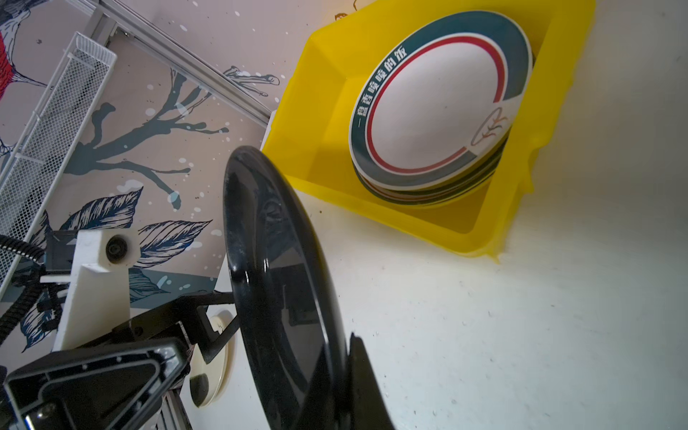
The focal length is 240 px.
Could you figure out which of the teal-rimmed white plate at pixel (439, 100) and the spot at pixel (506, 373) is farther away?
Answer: The teal-rimmed white plate at pixel (439, 100)
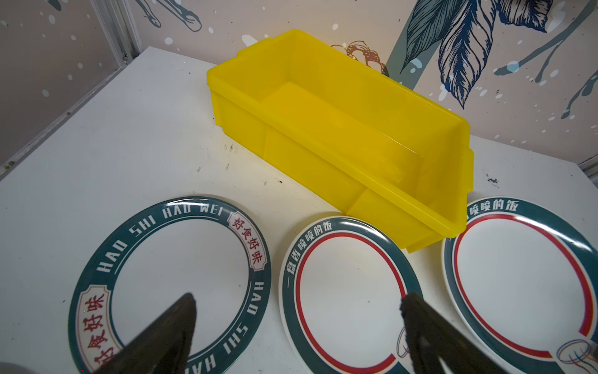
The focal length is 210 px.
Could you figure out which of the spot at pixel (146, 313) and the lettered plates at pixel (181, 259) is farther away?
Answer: The lettered plates at pixel (181, 259)
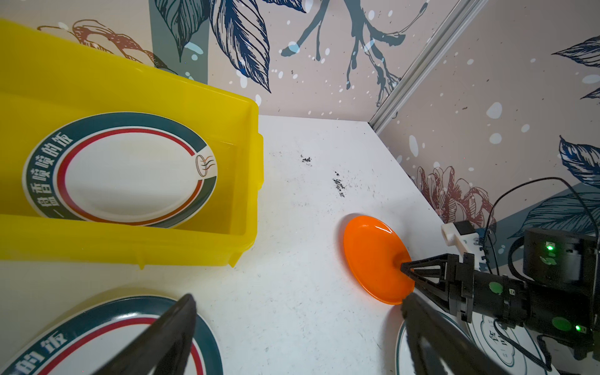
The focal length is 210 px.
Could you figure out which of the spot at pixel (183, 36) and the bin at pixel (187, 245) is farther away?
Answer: The spot at pixel (183, 36)
